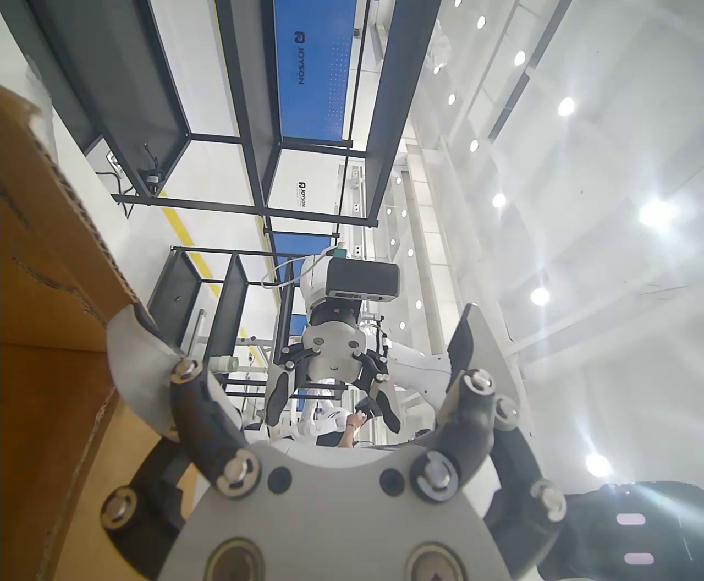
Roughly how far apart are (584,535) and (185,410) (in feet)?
1.995

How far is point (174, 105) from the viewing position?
2.772 feet

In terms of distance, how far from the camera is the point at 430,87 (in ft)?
16.639

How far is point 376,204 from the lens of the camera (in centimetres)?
77.7

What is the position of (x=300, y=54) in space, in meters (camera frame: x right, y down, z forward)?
(-0.304, -2.013, 2.104)

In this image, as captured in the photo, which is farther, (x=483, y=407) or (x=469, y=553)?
(x=483, y=407)

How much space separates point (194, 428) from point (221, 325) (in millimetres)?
1481

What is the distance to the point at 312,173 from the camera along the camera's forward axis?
321.0 centimetres

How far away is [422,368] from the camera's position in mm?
529

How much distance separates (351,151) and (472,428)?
106.6 cm

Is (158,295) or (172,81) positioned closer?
(172,81)

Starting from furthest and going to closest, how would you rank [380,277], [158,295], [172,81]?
[158,295] → [172,81] → [380,277]

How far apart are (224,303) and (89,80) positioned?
3.649 feet

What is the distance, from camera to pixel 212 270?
2.155 metres

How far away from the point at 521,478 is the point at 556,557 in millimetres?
554

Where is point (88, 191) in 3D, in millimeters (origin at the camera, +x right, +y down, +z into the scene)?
(-350, -147, 350)

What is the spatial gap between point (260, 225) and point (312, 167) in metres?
1.180

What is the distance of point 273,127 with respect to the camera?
888 millimetres

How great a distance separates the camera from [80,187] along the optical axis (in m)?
0.334

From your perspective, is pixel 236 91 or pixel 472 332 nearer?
pixel 472 332

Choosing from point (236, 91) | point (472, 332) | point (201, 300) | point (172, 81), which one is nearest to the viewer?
point (472, 332)

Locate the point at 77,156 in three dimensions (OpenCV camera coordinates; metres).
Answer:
(-0.344, -0.185, 0.322)

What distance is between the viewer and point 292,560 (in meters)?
0.043
